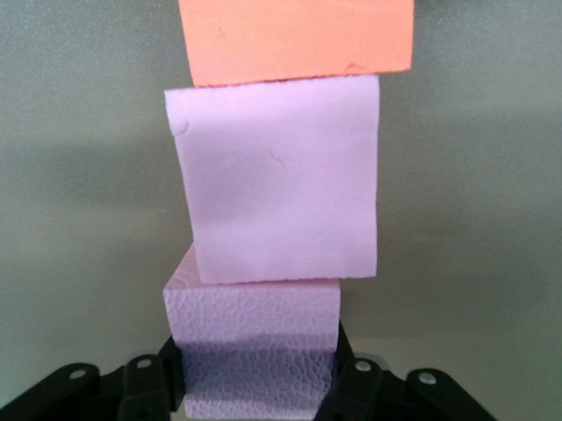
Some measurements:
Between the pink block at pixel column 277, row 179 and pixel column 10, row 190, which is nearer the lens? The pink block at pixel column 277, row 179.
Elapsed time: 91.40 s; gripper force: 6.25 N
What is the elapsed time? 91.40 s
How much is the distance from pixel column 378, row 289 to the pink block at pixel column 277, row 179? 0.115 m.
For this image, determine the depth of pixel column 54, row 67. 0.146 m.
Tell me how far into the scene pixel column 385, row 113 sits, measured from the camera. 0.147 m.
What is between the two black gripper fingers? A light purple-pink block with a bumpy surface is between the fingers.
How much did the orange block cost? I can't tell the orange block's price from a photo.
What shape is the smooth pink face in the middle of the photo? Roughly square
